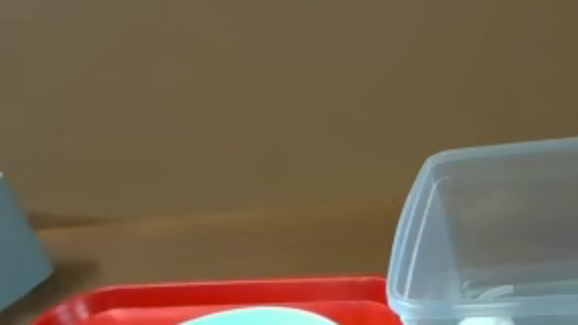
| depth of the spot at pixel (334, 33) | 0.59 m. |
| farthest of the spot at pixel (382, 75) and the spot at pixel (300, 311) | The spot at pixel (382, 75). |
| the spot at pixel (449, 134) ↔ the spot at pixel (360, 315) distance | 0.22 m. |
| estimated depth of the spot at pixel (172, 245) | 0.65 m. |
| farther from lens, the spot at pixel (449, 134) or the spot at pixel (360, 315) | The spot at pixel (449, 134). |
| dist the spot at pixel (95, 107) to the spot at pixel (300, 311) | 0.36 m. |
